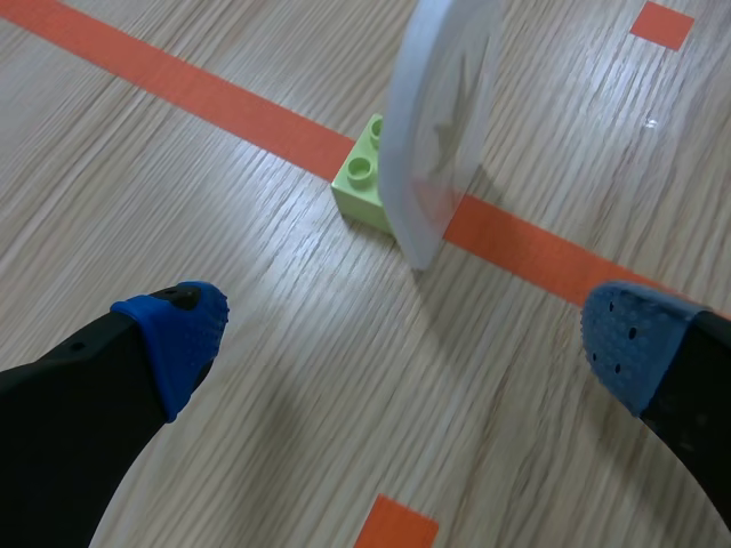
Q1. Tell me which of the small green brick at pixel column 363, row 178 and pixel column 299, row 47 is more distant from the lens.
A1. Probably pixel column 299, row 47.

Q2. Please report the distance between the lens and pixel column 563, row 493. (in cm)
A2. Approximately 13.9 cm.

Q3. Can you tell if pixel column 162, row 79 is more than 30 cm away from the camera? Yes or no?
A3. No.

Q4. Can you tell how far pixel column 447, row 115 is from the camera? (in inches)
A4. Roughly 4.2 in.

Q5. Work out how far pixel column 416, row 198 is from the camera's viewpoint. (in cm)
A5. I'd estimate 11.1 cm.

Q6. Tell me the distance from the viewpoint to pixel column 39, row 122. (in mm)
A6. About 201 mm.

